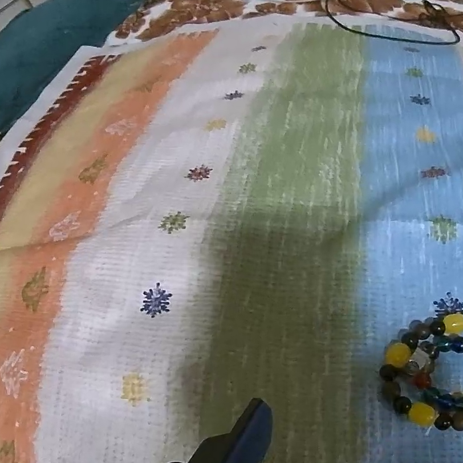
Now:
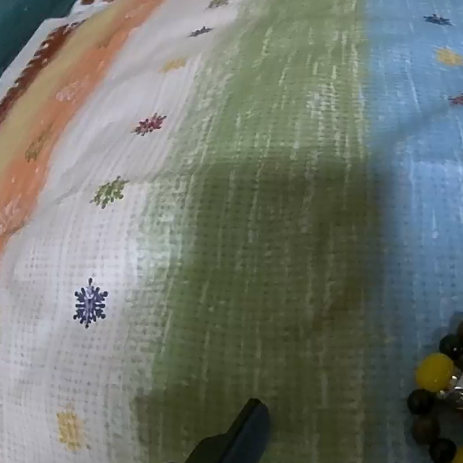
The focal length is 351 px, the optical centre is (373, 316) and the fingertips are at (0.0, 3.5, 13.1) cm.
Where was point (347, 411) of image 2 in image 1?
[341, 376]
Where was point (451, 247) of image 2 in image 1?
[413, 279]
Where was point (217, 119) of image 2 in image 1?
[253, 178]
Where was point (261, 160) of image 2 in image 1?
[287, 213]
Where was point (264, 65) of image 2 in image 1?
[287, 136]
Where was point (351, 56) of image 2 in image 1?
[352, 134]
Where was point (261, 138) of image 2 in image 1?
[286, 196]
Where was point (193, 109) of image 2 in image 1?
[234, 166]
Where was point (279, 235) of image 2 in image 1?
[299, 266]
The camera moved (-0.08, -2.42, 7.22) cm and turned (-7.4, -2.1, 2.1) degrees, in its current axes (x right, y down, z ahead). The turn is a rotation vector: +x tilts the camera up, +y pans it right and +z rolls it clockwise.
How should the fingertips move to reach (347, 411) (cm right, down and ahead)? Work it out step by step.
Match in image 1: (341, 376)
Lens distortion: small
Corrected for the turn = (341, 376) rotated by (7.4, 2.1, -2.1) degrees = (356, 331)
Parallax in y = 331 - 411 = -80 px
Pixels from centre = 331 - 316 = 15 px
Depth = (focal length * move down - pixels from centre * move ahead) / parallax = (351 * (-2.42) - 15 * 7.22) / (-80) = (-849.42 - 108.3) / (-80) = -957.72 / (-80) = 12.0 cm
Right of the camera = (x - centre x) * depth / focal length = (347 - 373) * 12.0 / 351 = -0.9 cm
Down from the camera = (y - centre y) * depth / focal length = (411 - 316) * 12.0 / 351 = 3.2 cm
Offset = (right, down, depth) - fingertips = (-0.9, 3.2, 12.0) - (0.0, 3.5, 13.1) = (-0.9, -0.3, -1.1) cm
Is that point where the fingertips would close? yes
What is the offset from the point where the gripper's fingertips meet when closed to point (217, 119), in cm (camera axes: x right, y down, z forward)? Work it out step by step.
Match in image 1: (253, 178)
Lens distortion: too large to triangulate
Depth ~ 15.4 cm
Right of the camera ~ -8.4 cm
Down from the camera ~ -10.6 cm
Offset = (right, down, depth) - fingertips = (-8.4, -10.6, 15.4) - (0.0, 3.5, 13.1) = (-8.4, -14.1, 2.3) cm
Is that point where the fingertips would close? no
